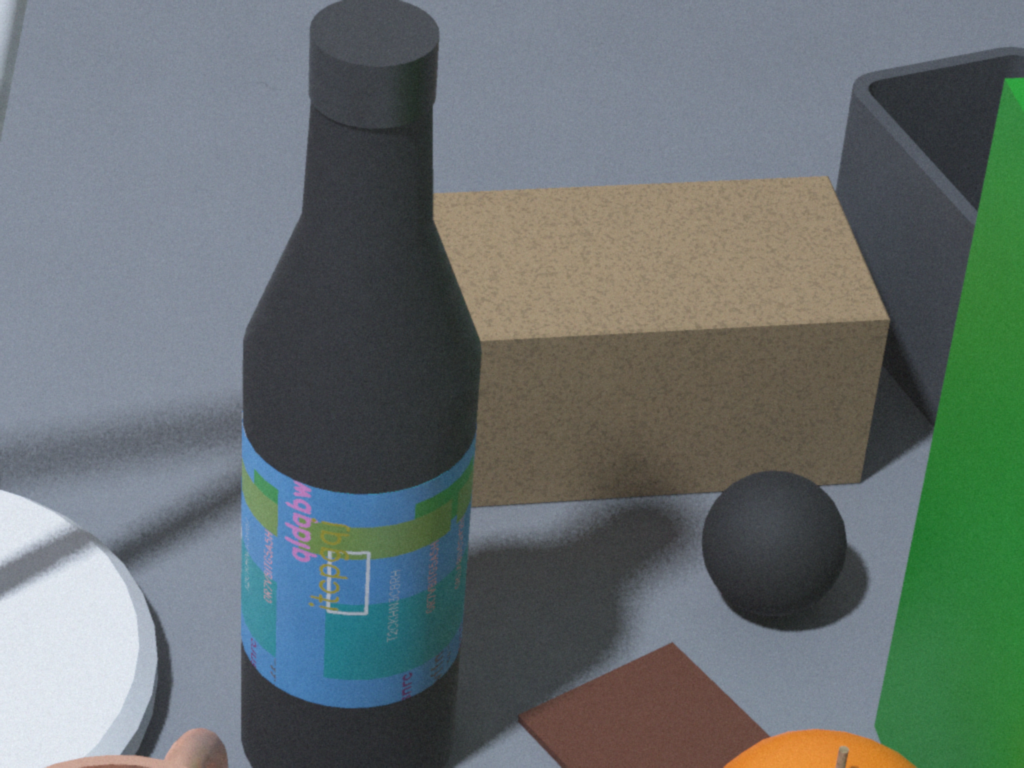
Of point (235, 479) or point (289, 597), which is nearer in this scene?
point (289, 597)

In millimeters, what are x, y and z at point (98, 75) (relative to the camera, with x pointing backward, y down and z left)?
(-1061, -113, 152)

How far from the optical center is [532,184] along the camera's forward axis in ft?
3.36

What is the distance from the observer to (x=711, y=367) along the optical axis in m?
0.87

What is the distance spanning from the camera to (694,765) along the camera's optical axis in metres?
0.81

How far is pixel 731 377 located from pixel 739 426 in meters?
0.02

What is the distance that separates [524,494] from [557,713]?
0.302 feet

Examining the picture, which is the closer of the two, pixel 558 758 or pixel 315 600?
pixel 315 600

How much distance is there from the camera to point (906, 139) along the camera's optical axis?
0.92m

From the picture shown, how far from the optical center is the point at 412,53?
659 mm

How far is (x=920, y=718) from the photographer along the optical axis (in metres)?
0.78

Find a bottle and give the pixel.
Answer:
(359, 426)

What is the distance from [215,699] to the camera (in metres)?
0.82

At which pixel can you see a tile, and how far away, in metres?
(644,718), 0.818 metres

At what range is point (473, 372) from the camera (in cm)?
71.7

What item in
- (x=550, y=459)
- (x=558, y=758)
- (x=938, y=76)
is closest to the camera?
(x=558, y=758)

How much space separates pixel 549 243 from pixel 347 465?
193 millimetres

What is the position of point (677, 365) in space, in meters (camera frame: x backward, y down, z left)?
(-0.864, -0.006, -0.050)

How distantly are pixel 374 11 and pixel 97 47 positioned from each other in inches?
16.67
